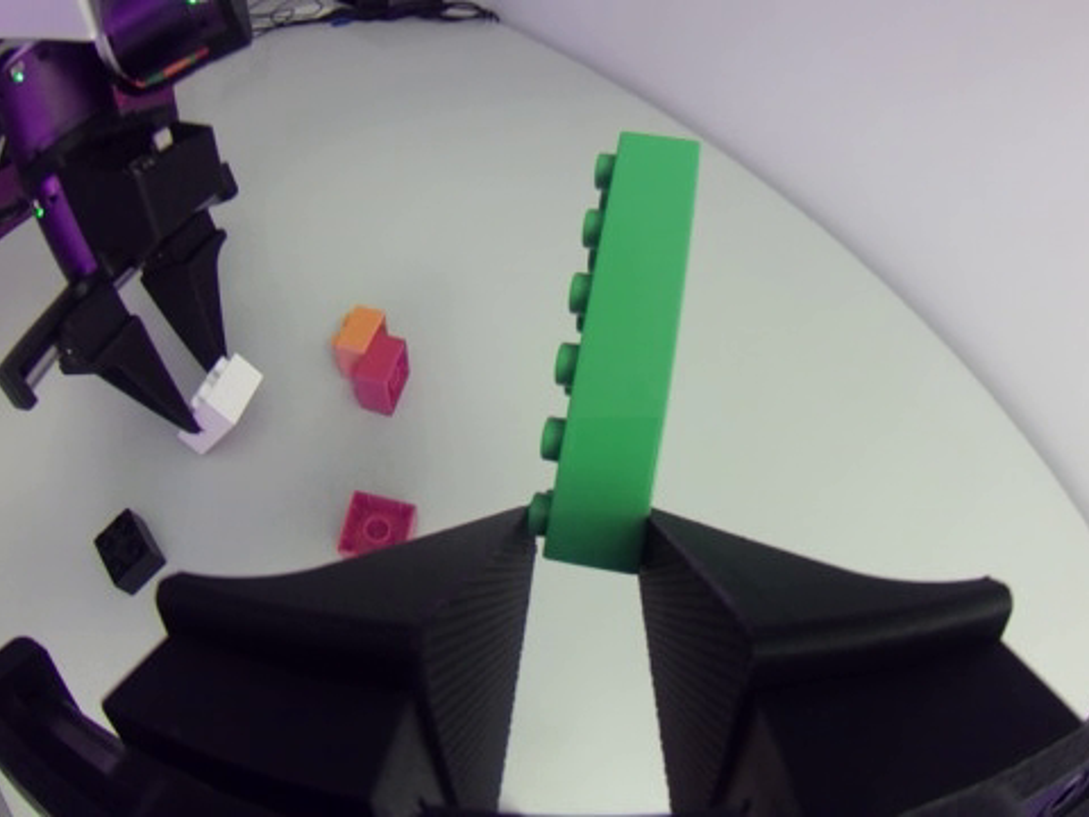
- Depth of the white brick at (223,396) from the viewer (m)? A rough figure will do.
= 0.19
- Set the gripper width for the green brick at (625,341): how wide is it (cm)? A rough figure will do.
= 2
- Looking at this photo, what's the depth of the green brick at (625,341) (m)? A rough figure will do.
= 0.12
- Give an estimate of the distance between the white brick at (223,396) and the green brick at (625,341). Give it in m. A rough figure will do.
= 0.19
